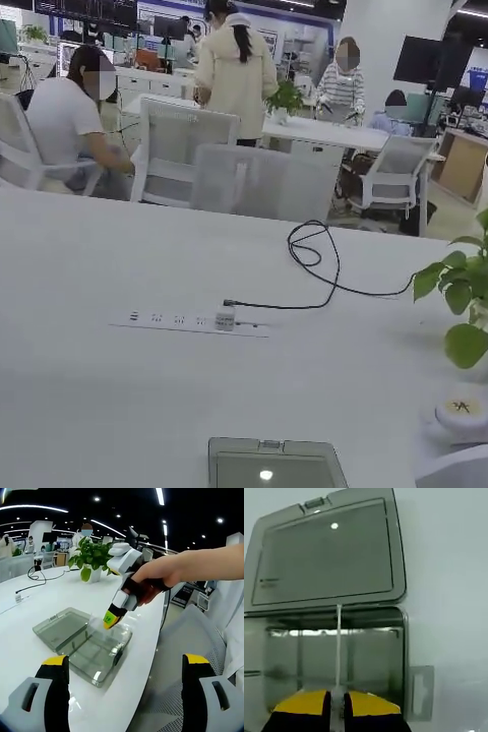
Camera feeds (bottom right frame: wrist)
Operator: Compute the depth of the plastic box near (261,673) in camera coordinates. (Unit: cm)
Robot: The plastic box near (261,673) lies at roughly 21 cm from the camera.
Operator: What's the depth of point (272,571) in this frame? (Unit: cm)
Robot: From the lens, point (272,571) is about 20 cm away.
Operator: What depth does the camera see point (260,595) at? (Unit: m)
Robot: The depth of point (260,595) is 0.19 m.
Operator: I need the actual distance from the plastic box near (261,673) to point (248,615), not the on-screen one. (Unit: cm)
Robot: distance from the plastic box near (261,673) to point (248,615) is roughly 7 cm
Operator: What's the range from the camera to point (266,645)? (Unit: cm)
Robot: Seen from the camera, point (266,645) lies at a depth of 22 cm.
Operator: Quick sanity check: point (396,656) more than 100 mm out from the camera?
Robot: Yes.
